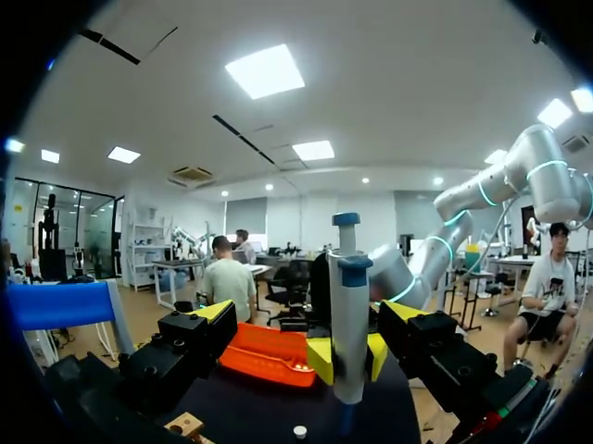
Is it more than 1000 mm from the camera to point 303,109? Yes.
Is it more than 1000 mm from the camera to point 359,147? Yes.
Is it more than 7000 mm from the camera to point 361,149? No.
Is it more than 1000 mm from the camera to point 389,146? Yes.
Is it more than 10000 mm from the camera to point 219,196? No.
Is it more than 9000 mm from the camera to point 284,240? No.
